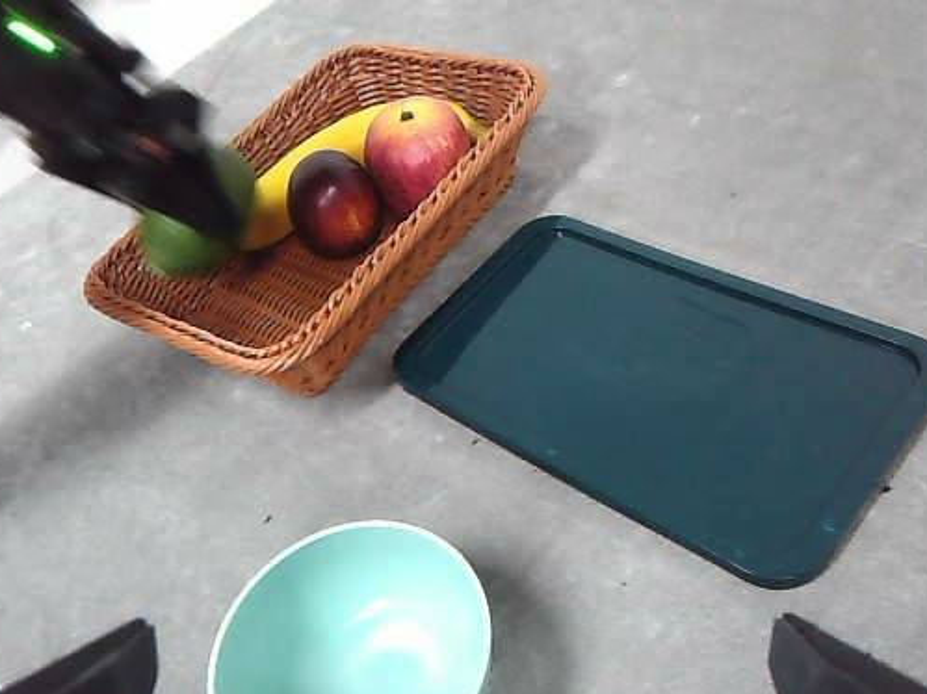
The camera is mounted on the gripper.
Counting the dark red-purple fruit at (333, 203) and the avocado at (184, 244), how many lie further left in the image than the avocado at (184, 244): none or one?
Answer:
none
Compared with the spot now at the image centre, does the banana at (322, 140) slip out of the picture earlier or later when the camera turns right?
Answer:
earlier
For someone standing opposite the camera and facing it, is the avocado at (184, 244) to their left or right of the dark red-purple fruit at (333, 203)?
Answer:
right
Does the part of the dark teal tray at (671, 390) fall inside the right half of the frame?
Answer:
yes
